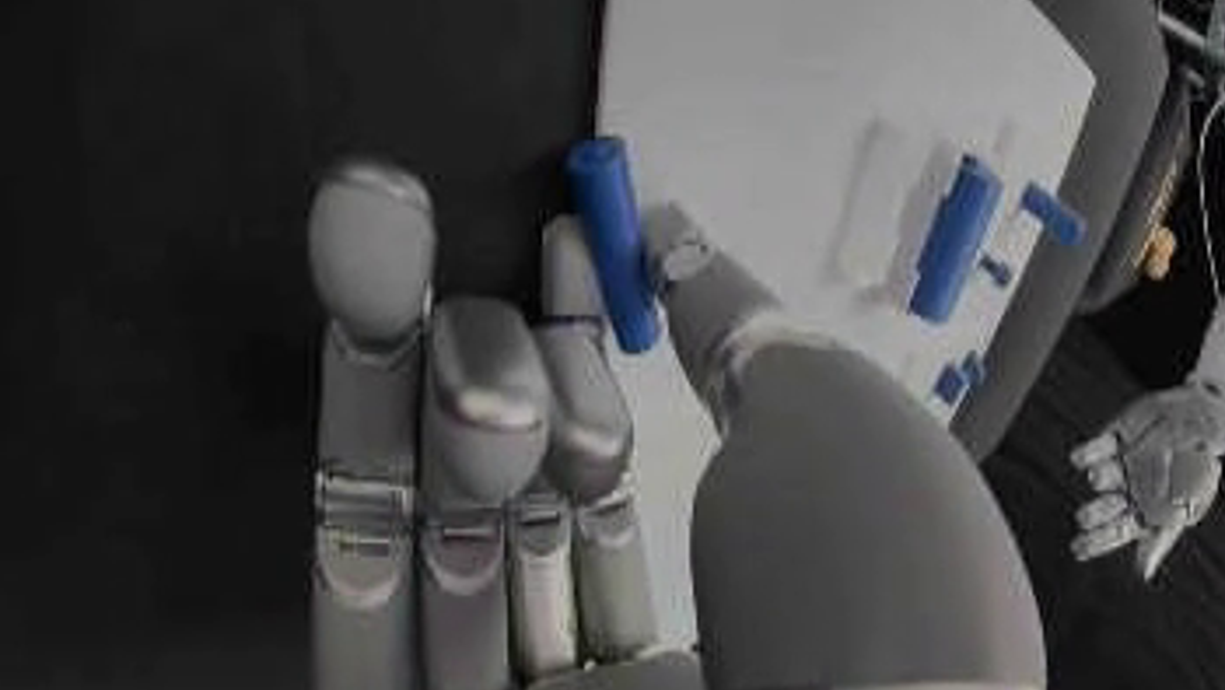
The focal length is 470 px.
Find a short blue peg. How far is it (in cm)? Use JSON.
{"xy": [610, 239], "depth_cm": 12.4}
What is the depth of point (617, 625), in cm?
11.9
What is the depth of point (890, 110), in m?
0.154
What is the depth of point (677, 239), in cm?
12.7
